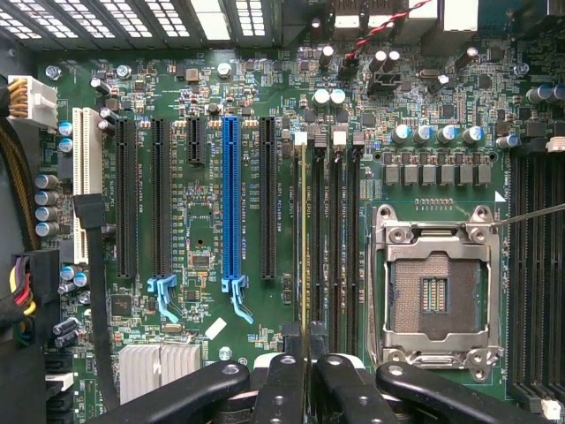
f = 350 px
### Measure the straight-line distance from the silver processor socket at <433, 297> to the point at <91, 366>. A rough figure will do. Tell me briefly.
approx 8 in

### how far away is the point at <229, 309> from the camera in this shot
A rough figure will do. Tell me briefly.
Approximately 8 in.

### please estimate depth for the silver processor socket at <433, 297>
A rough figure will do. Answer in a sentence.
That's 8 in.

### what's the real distance the point at <560, 258> to the point at <526, 22>
A rough figure will do. Tell me briefly.
About 5 in.

### Find the distance between the point at <177, 215> and the camera. A rough figure will do. Tell me briefly.
8 in.

### If you measured straight from the point at <177, 215> to the point at <246, 345> with a ruler, what would you get? A rough figure will do. Tell me briefly.
Approximately 3 in.

